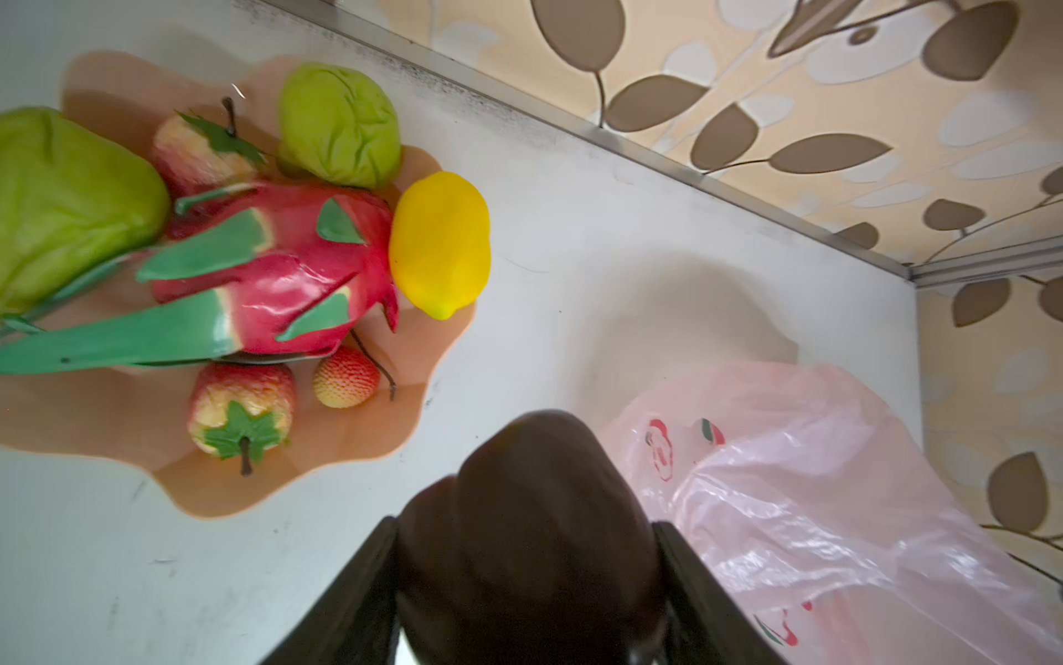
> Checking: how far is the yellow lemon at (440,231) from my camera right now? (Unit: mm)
211 mm.
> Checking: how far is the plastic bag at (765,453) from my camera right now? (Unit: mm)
247 mm.
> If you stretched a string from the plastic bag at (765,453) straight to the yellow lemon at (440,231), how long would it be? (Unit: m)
0.247 m.
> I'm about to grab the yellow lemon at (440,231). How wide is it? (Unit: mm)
58 mm.
